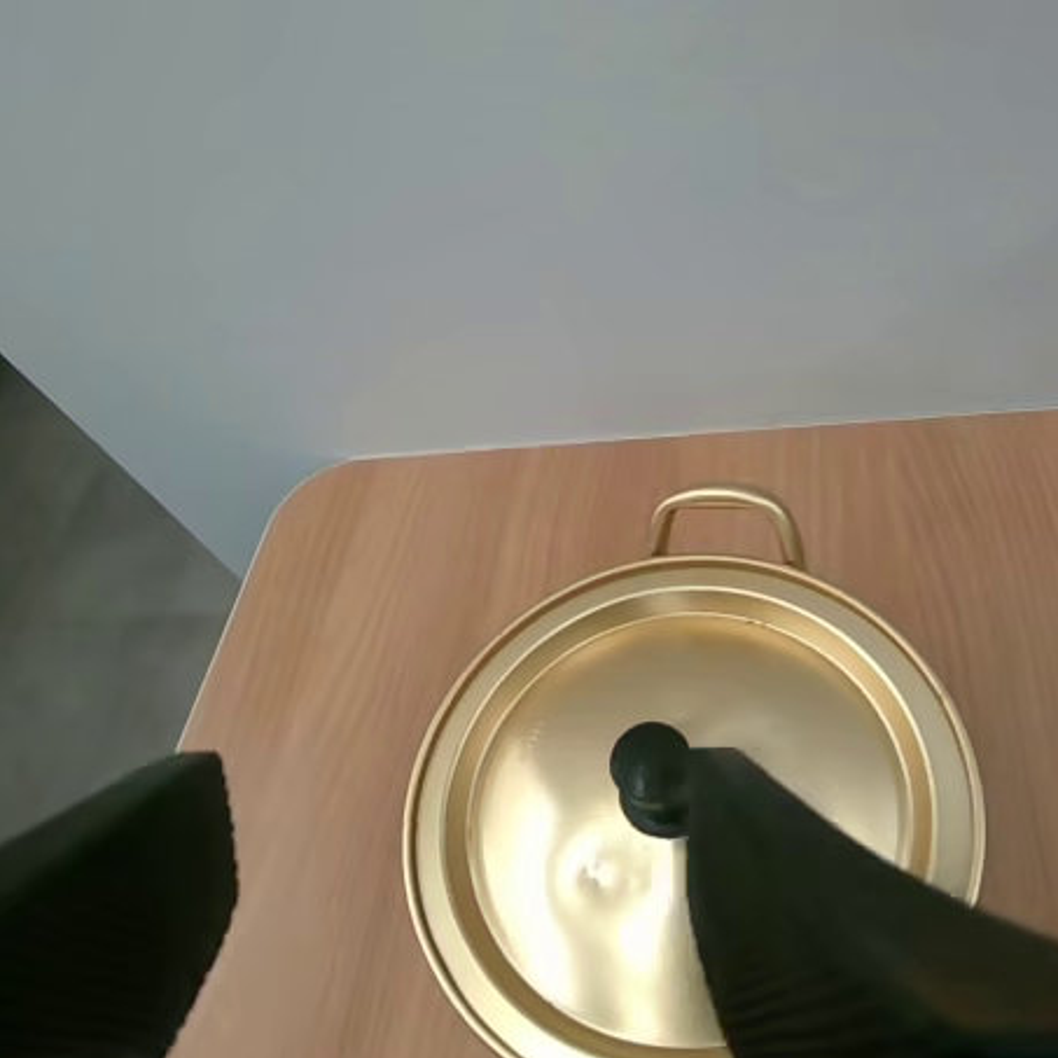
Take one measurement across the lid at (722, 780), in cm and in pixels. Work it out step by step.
Physical size ≈ 16.9 cm
Edge pixels: (464, 1013), (890, 629)
Size in the image = √((890 - 464)² + (1013 - 629)²) = 574 px
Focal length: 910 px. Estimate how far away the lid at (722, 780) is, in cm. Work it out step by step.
Depth = focal length × physical size / size in the image = 910 × 16.9 / 574 = 26.8 cm
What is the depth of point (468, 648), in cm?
41.5
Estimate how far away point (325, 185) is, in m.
0.360
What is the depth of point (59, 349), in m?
0.468
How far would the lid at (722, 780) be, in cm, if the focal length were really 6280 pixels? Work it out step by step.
Depth = focal length × physical size / size in the image = 6280 × 16.9 / 574 = 184.9 cm
